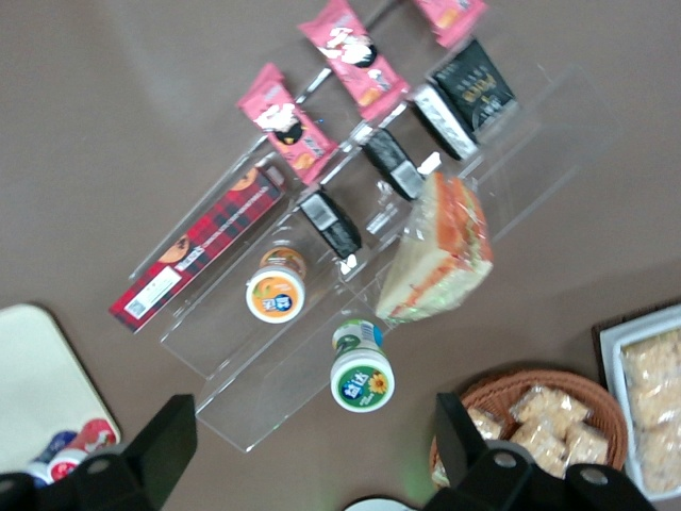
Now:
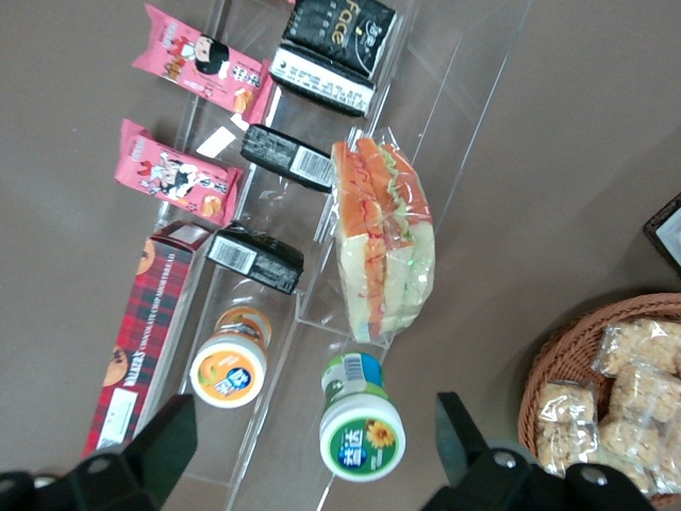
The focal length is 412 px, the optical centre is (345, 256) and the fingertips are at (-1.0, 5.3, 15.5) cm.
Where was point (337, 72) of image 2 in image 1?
[458, 122]
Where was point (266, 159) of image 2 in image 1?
[379, 157]
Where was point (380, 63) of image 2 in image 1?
[487, 129]
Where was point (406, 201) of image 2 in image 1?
[478, 241]
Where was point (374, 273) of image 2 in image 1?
[435, 276]
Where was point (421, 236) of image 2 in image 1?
[481, 269]
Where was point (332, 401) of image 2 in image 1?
[350, 348]
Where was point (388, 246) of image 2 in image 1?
[458, 265]
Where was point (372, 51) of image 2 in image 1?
[485, 117]
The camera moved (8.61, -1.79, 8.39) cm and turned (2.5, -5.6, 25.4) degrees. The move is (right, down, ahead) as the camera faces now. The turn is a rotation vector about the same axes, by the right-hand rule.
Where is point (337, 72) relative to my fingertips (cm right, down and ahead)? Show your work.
Same point in image 1: (458, 122)
Lens distortion: small
Without the rotation = (458, 122) rotated by (-2.5, 5.6, -25.4) degrees = (433, 94)
Disparity in x = 433 − 337 = 96 px
Pixels from centre = 433 − 345 = 88 px
Depth = (focal length × move right − pixels from centre × move ahead) / disparity = (412 × 8.61 − 88 × 8.39) / 96 = (3547.32 − 738.32) / 96 = 2809 / 96 = 29.3 cm
Right of the camera = (x − centre x) × depth / focal length = (337 − 345) × 29.3 / 412 = -0.6 cm
Down from the camera = (y − centre y) × depth / focal length = (72 − 256) × 29.3 / 412 = -13.1 cm
Offset = (right, down, depth) − fingertips = (-0.6, -13.1, 29.3) − (-1.0, 5.3, 15.5) = (0.4, -18.4, 13.8) cm
Is that point where the fingertips would close? no
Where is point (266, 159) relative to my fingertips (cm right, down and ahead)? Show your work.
Same point in image 1: (379, 157)
Lens distortion: small
Without the rotation = (379, 157) rotated by (-2.5, 5.6, -25.4) degrees = (376, 161)
Disparity in x = 376 − 266 = 110 px
Pixels from centre = 376 − 345 = 31 px
Depth = (focal length × move right − pixels from centre × move ahead) / disparity = (412 × 8.61 − 31 × 8.39) / 110 = (3547.32 − 260.09) / 110 = 3287.23 / 110 = 29.9 cm
Right of the camera = (x − centre x) × depth / focal length = (266 − 345) × 29.9 / 412 = -5.7 cm
Down from the camera = (y − centre y) × depth / focal length = (159 − 256) × 29.9 / 412 = -7.0 cm
Offset = (right, down, depth) − fingertips = (-5.7, -7.0, 29.9) − (-1.0, 5.3, 15.5) = (-4.7, -12.3, 14.4) cm
Is that point where the fingertips would close? no
